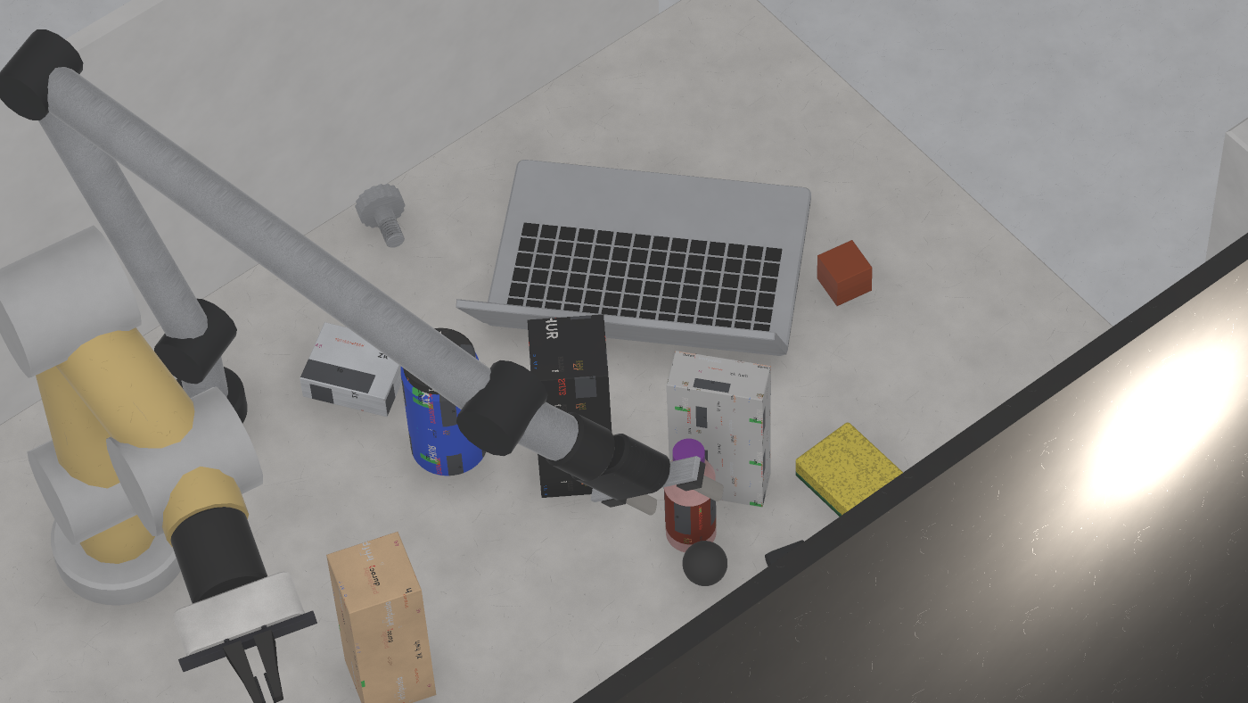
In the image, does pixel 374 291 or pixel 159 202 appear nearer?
pixel 374 291

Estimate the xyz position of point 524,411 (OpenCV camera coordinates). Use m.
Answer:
(-0.085, 0.051, 3.208)

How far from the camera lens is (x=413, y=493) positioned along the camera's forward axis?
3639 mm

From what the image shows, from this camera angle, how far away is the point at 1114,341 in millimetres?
3019

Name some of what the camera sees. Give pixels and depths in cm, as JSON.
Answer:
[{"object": "bolt", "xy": [382, 211], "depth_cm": 379.8}, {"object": "box", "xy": [350, 372], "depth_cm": 368.5}]

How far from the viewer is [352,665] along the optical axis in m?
3.473

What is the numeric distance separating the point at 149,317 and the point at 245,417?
0.343m

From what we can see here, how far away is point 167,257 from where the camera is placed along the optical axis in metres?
3.520

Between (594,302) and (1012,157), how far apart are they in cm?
132.7

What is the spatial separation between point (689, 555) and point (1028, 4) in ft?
5.762

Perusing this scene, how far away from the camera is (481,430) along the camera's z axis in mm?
3210

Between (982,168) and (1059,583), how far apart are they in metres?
1.739

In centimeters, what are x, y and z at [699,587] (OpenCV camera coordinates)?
(7.1, 22.3, 356.7)

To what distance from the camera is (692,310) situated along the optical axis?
12.270 ft

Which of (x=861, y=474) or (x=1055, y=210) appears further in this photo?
(x=1055, y=210)

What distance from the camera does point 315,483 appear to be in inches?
143.65

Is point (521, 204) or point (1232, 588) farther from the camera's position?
point (521, 204)

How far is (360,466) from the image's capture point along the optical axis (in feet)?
12.005
